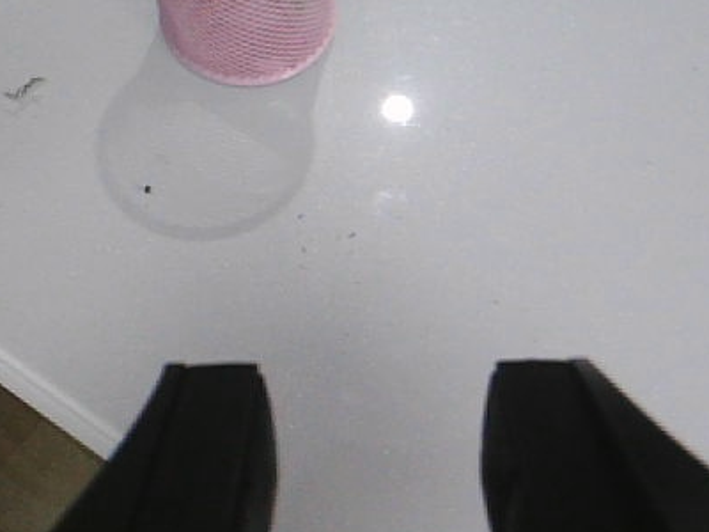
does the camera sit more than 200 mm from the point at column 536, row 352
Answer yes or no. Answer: yes
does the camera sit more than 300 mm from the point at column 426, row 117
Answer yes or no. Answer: yes
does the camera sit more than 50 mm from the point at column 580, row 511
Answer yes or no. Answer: yes
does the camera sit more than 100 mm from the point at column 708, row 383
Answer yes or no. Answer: yes
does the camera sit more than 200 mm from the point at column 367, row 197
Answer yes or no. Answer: yes
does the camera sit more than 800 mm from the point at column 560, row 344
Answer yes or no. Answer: no
